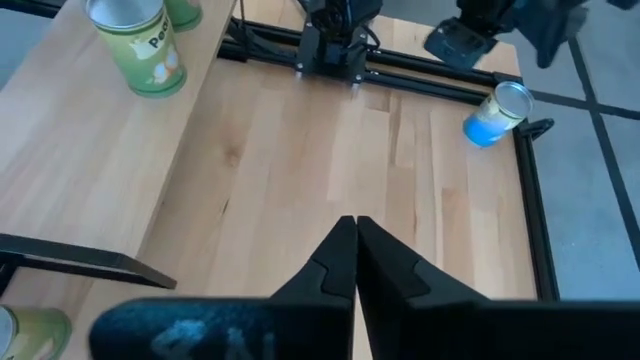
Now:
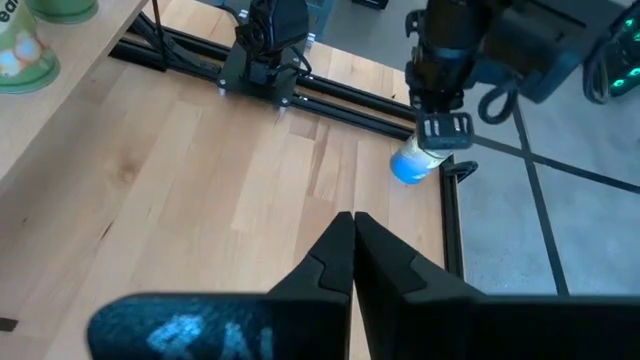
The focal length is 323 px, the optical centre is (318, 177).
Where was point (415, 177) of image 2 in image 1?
[491, 139]
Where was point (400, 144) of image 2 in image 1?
[473, 109]
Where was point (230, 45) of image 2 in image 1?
[300, 29]
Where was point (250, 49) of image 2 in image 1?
[327, 32]
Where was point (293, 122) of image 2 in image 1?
[367, 97]
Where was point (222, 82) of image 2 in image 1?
[299, 66]
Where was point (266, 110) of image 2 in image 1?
[341, 88]
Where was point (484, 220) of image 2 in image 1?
[546, 179]
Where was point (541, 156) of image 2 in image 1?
[609, 106]
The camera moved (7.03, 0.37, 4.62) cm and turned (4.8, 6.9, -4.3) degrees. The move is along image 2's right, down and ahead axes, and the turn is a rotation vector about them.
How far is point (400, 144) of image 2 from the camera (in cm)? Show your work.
In image 1: (473, 109)
Lens distortion: small
Without the rotation = (473, 109) rotated by (-4.8, -6.9, 4.3) degrees = (429, 149)
Shift in x = 429 − 400 = 29 px
Pixels from centre = 429 − 318 = 111 px
Depth = (focal length × move right − pixels from centre × move ahead) ÷ shift = (323 × 7.03 − 111 × 4.62) ÷ 29 = (2270.69 − 512.82) ÷ 29 = 1757.87 ÷ 29 = 60.6 cm
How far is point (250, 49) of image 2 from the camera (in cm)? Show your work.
In image 1: (327, 32)
Lens distortion: small
Without the rotation = (327, 32) rotated by (-4.8, -6.9, 4.3) degrees = (298, 63)
Shift in x = 298 − 250 = 48 px
Pixels from centre = 298 − 318 = -20 px
Depth = (focal length × move right − pixels from centre × move ahead) ÷ shift = (323 × 7.03 − (-20) × 4.62) ÷ 48 = (2270.69 − (-92.4)) ÷ 48 = 2363.09 ÷ 48 = 49.2 cm
